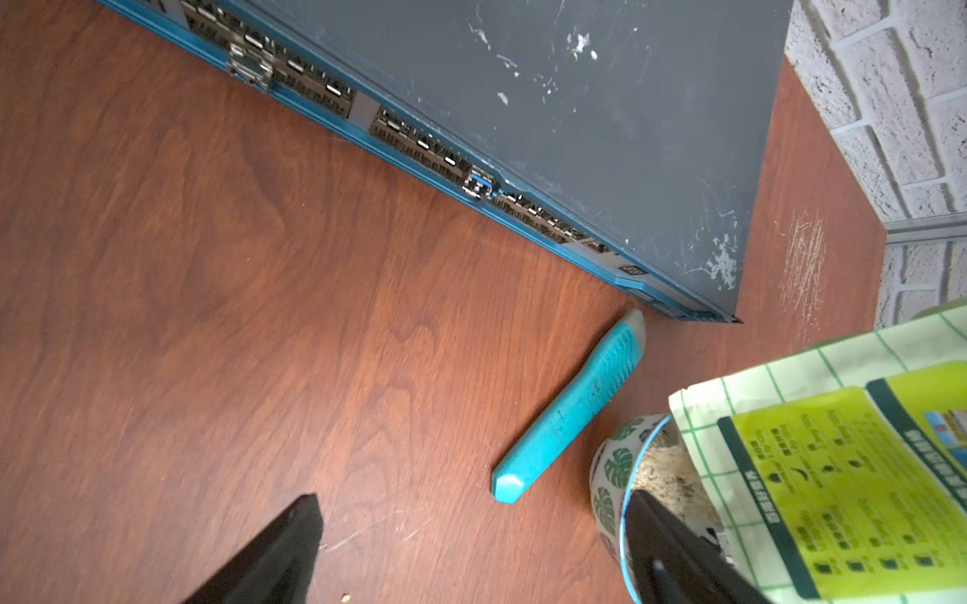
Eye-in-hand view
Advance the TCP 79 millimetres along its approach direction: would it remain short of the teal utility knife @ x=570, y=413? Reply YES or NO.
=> YES
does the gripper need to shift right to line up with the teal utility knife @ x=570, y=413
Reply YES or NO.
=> YES
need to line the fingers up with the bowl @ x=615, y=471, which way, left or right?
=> Easy: right.
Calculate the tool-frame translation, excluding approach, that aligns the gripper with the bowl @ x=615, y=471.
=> The alignment correction needed for the bowl @ x=615, y=471 in the gripper frame is 8.4 centimetres right and 8.5 centimetres down.
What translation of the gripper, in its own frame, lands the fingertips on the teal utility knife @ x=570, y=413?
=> The gripper should go 6.1 centimetres right, 6.5 centimetres down and 10.4 centimetres forward.
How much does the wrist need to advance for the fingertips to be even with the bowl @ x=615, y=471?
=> About 7.9 centimetres.
